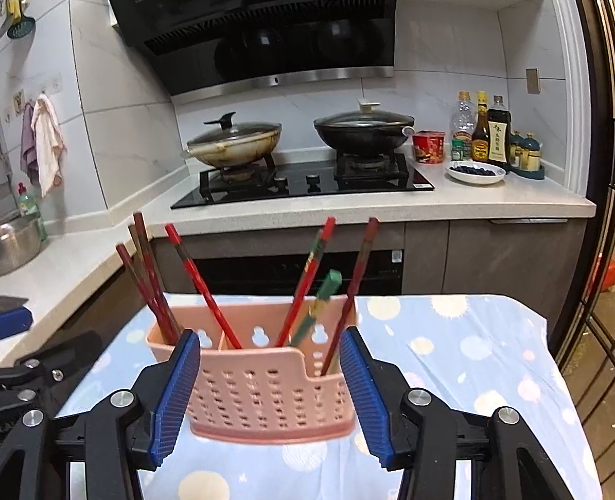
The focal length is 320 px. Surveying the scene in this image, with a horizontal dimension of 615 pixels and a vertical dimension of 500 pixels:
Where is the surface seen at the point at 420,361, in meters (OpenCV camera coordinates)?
(0.150, 0.143, 0.381)

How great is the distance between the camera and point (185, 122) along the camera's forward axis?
122.7cm

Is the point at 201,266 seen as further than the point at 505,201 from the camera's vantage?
Yes

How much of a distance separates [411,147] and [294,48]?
57.0 centimetres

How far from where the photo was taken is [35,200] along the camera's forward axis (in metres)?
0.775

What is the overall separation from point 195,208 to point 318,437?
735 mm

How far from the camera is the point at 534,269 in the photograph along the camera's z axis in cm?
77.5

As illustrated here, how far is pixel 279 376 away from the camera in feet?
0.806

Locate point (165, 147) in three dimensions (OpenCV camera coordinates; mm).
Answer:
(-555, -415, 1140)

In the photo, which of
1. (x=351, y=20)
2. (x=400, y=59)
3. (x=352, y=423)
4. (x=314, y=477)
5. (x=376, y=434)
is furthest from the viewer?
(x=400, y=59)

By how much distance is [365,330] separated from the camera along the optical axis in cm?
44.5

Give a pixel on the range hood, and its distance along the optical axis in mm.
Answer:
(262, 4), 735 mm

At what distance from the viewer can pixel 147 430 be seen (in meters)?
0.064

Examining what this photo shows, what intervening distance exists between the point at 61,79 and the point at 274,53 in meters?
0.723

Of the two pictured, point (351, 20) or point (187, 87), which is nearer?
point (351, 20)

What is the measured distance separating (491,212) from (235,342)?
0.699 m

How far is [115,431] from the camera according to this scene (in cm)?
5.8

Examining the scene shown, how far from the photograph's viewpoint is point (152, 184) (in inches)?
40.85
